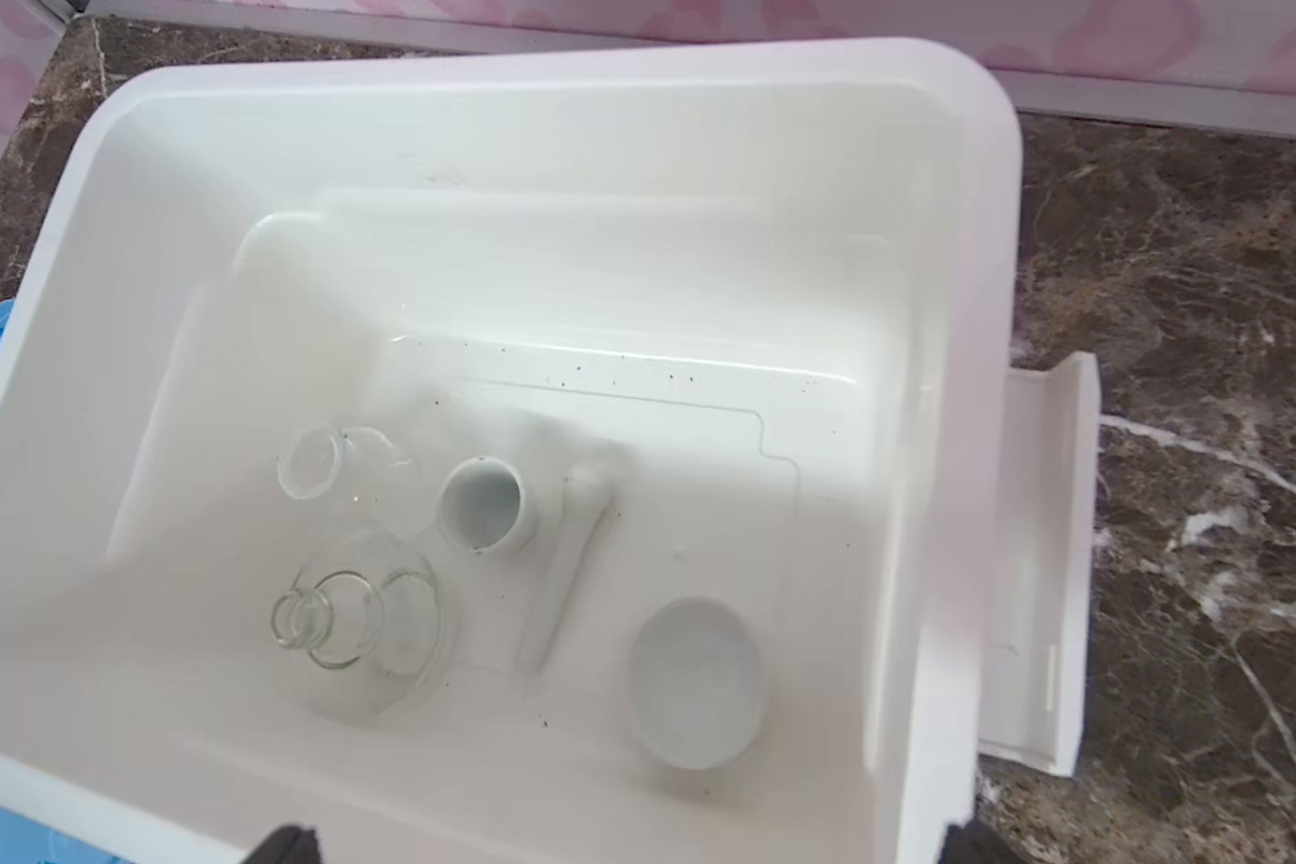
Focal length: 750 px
> How much jaw opening does the white dish require?
[A] 3.4 cm
[B] 6.0 cm
[C] 10.5 cm
[D] 1.9 cm
[B] 6.0 cm
> What's the distance to the pestle from the camera position?
[A] 35.7 cm
[B] 20.1 cm
[C] 63.4 cm
[D] 11.3 cm
[A] 35.7 cm
> Need depth of the white cup from the camera.
[A] 35.2 cm
[B] 20.1 cm
[C] 11.4 cm
[A] 35.2 cm
